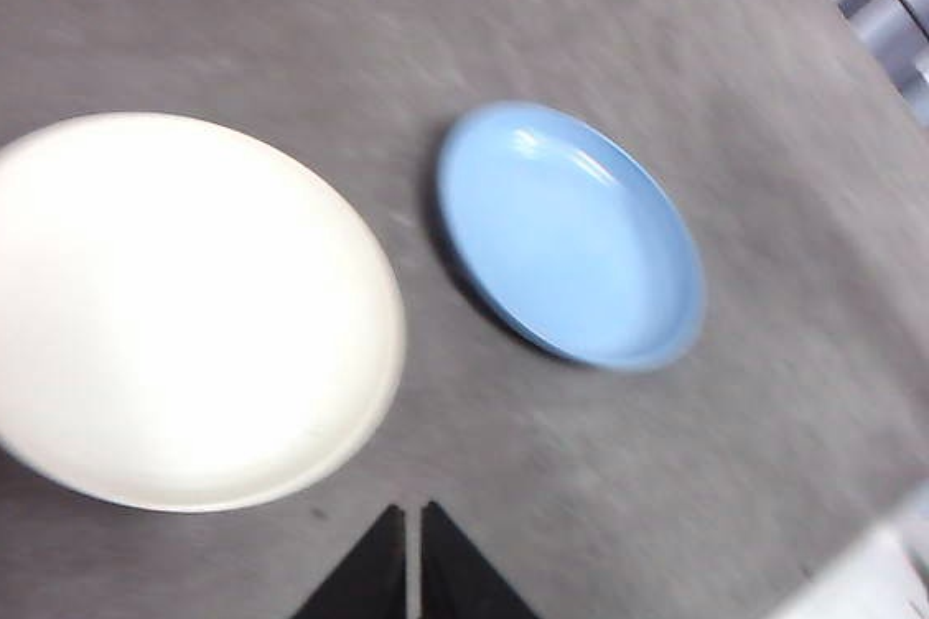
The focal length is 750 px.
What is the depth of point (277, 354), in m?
0.368
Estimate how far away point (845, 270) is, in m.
0.662
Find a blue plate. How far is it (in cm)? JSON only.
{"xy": [572, 242], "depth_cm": 50.9}
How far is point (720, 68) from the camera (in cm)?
73.0
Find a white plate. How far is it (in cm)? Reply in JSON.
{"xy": [165, 320], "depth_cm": 34.9}
